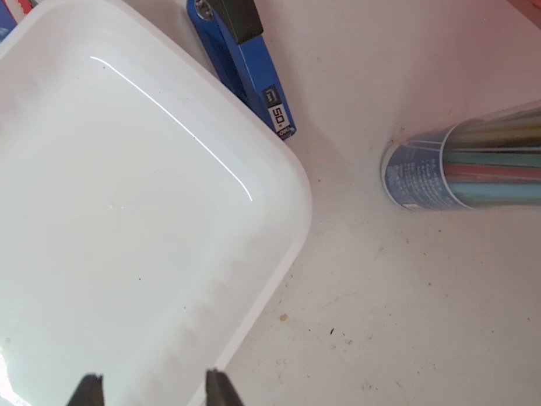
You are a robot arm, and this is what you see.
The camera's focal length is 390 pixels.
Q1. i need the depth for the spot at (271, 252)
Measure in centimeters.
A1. 31.7 centimeters

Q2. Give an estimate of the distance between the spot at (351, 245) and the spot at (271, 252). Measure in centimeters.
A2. 10.9 centimeters

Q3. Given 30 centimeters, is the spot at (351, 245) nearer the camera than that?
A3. nope

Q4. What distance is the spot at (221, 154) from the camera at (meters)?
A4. 0.346 meters

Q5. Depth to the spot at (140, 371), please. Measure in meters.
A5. 0.319 meters

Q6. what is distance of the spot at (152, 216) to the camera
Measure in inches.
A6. 12.8 inches

